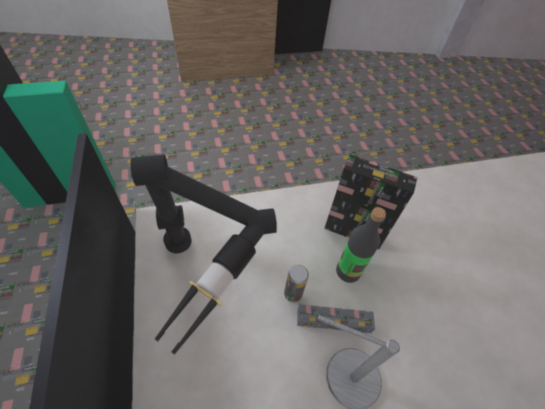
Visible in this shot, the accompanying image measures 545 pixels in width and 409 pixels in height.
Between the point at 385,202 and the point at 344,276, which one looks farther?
the point at 344,276

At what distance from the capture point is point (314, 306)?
0.901 metres

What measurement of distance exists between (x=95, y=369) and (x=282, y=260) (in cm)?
54.1

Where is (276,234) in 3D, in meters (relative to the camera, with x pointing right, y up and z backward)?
(0.014, -0.097, -1.076)

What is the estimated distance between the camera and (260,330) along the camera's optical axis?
891mm

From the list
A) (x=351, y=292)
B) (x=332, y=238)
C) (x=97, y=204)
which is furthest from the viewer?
(x=332, y=238)

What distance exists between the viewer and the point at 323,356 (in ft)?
2.822

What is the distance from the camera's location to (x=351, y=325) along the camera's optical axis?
0.875m

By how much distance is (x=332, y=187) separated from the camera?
1.213 metres

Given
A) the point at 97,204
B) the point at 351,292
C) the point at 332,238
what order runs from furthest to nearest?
the point at 332,238 > the point at 351,292 > the point at 97,204

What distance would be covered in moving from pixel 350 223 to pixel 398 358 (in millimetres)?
387

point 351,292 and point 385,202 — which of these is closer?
point 385,202

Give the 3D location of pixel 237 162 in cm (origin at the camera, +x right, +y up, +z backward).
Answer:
(-23.6, 28.2, -225.3)

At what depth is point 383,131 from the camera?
99.80 inches

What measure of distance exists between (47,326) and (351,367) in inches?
26.33

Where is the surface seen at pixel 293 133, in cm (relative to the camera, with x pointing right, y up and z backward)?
(15.3, 51.9, -246.2)

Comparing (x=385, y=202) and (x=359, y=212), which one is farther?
(x=359, y=212)

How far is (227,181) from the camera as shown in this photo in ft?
7.040

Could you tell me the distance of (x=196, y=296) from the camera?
936 mm

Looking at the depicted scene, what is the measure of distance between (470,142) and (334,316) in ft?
7.319

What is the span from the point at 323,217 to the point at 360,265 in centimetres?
26.7

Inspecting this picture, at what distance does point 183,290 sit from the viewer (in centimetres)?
94.5

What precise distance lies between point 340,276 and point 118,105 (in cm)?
229.2
